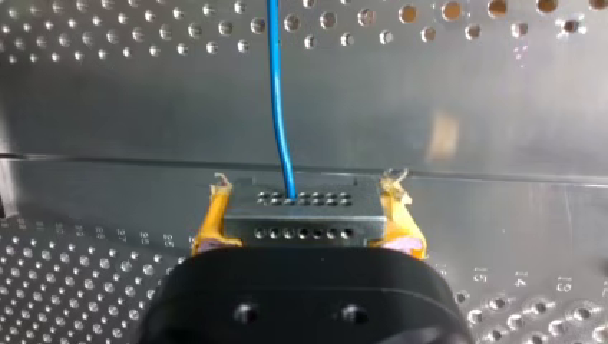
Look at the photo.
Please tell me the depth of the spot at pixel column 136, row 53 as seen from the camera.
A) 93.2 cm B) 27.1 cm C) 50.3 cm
B) 27.1 cm
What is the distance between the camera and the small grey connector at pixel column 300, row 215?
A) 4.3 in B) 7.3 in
A) 4.3 in
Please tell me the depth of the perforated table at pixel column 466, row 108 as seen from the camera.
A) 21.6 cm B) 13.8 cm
A) 21.6 cm
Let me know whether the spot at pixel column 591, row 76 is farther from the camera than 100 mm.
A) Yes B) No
A) Yes
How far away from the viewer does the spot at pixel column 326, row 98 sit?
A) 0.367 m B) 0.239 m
B) 0.239 m
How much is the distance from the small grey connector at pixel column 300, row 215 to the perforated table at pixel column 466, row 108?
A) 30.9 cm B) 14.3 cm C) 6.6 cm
B) 14.3 cm
